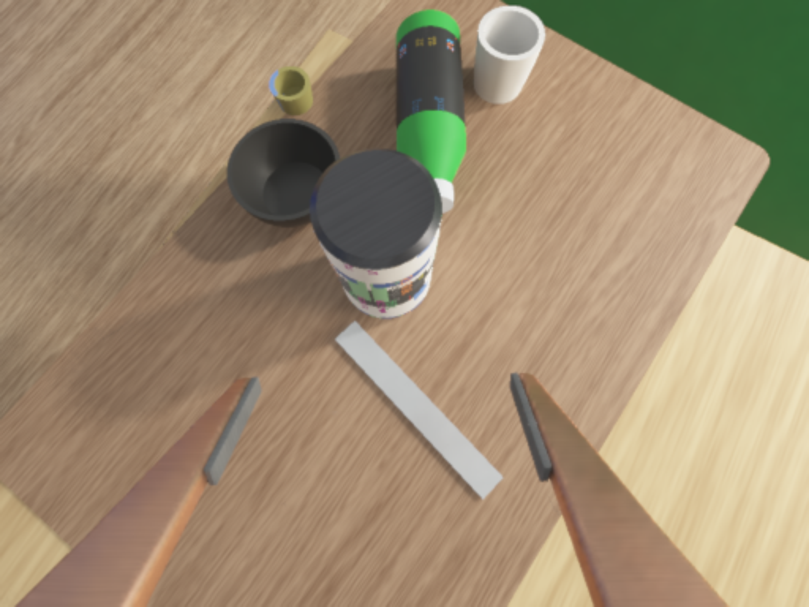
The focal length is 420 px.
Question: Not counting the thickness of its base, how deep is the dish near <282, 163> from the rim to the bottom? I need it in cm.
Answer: 3.4

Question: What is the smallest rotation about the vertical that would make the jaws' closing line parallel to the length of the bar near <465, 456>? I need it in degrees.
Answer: 47

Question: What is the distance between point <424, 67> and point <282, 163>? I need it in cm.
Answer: 13.4

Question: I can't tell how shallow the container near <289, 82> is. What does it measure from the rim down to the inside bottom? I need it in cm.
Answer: 1.7

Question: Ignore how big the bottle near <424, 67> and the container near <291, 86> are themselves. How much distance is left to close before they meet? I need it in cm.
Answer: 7.0

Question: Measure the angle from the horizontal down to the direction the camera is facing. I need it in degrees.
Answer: 76

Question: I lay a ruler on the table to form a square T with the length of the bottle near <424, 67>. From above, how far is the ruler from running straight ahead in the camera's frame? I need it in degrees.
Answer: 89

